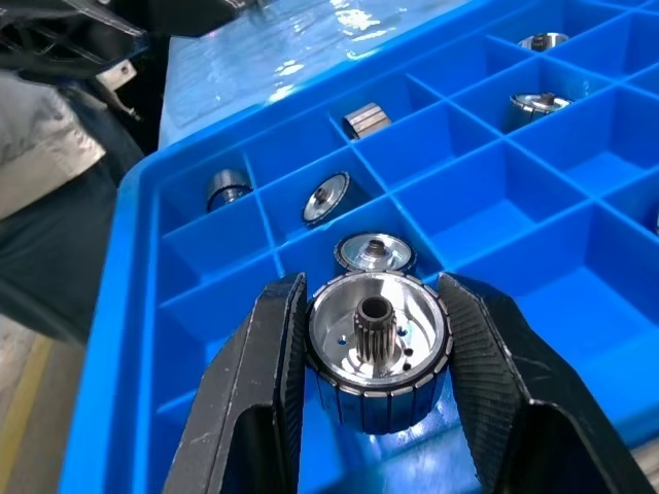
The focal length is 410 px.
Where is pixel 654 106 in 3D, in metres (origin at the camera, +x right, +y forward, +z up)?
(0.134, 0.163, 0.059)

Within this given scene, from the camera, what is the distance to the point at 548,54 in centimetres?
20.3

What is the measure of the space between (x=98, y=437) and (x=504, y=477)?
10.3 centimetres

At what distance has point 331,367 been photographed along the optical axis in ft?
0.272

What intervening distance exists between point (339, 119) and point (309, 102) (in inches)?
0.79

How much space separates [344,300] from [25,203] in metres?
0.612

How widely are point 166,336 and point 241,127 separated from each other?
5.00 inches

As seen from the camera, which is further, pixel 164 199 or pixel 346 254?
pixel 164 199

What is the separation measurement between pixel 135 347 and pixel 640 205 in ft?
0.617

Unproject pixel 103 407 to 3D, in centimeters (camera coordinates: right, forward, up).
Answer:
(-6.5, 11.8, -4.6)

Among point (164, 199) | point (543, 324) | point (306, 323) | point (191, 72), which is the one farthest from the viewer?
point (191, 72)

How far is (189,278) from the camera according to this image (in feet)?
0.656

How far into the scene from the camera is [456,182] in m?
0.177

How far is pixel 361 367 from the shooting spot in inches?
3.36

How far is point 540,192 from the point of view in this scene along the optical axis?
166 millimetres

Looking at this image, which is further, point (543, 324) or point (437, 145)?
point (437, 145)

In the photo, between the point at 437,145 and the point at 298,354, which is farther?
the point at 437,145

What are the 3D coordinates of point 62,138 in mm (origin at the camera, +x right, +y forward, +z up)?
(-365, 556, 156)

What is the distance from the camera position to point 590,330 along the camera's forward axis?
0.136 m

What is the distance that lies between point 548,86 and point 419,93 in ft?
0.214

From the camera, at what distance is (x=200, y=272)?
0.210 metres

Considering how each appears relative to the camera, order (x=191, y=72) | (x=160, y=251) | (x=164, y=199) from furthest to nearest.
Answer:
(x=191, y=72) > (x=164, y=199) > (x=160, y=251)

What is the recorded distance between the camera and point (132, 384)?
129 mm
